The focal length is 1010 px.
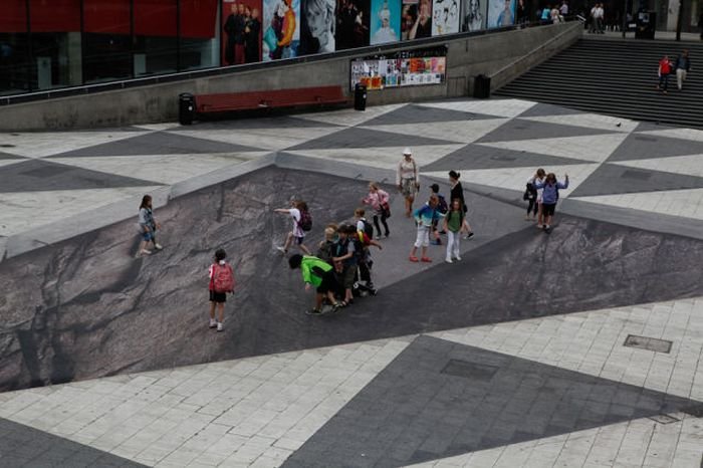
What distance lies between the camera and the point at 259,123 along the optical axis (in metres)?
32.6

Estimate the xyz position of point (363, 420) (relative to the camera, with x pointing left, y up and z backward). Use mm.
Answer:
(-146, -2355, -12711)

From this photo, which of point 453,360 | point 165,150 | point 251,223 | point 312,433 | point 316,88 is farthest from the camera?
point 316,88

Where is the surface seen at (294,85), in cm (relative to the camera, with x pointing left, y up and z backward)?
(196, 512, -3478)

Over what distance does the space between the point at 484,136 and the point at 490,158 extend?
364cm

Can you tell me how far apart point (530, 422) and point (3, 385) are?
273 inches

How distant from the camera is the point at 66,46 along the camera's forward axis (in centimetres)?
2922

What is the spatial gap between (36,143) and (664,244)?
16.2 m

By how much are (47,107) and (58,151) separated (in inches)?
116

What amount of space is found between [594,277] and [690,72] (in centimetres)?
2464

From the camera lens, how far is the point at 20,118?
2788 cm

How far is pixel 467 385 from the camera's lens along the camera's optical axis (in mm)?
13891

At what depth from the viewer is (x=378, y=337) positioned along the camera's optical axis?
15.5m

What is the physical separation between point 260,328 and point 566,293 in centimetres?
570

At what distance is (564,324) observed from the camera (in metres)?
16.4

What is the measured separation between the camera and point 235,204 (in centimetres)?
2241

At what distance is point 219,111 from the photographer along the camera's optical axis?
1261 inches

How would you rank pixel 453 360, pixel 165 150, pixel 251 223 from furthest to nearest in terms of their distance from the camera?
pixel 165 150, pixel 251 223, pixel 453 360

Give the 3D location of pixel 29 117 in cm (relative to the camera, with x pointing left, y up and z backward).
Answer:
(899, 327, -2808)

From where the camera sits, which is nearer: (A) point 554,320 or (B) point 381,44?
(A) point 554,320

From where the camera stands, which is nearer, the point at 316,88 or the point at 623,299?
the point at 623,299

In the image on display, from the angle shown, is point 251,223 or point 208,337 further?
point 251,223

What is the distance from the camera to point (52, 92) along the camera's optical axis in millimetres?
28672
